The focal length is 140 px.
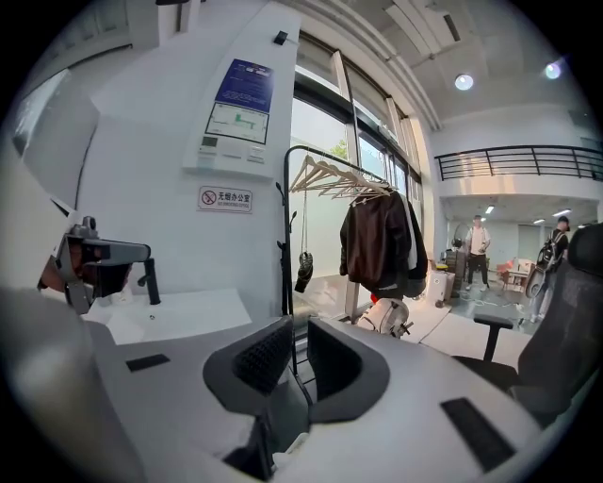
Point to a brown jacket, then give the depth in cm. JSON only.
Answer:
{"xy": [377, 241], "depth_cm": 92.0}

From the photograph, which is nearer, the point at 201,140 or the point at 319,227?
the point at 201,140

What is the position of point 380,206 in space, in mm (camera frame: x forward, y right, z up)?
(904, 555, 265)

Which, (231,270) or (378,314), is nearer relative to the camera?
(231,270)

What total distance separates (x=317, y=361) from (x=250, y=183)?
72.9 cm

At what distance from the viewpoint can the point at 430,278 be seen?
1.784m

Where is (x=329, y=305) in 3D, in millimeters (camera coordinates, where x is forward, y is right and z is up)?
(1415, 299, -646)

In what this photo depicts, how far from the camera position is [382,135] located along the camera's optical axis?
5.429 feet

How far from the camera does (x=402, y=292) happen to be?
0.883 m

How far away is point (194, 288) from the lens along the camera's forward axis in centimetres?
53.8

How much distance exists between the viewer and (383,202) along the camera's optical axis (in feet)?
2.848

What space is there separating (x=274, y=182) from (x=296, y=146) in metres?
0.233

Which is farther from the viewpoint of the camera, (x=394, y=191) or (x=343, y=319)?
(x=343, y=319)

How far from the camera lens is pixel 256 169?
615mm

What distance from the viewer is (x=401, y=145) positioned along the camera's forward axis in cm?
219.5

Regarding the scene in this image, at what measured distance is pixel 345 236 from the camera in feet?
3.874

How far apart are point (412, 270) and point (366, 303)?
94.4 centimetres

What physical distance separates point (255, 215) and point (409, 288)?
3.805 ft
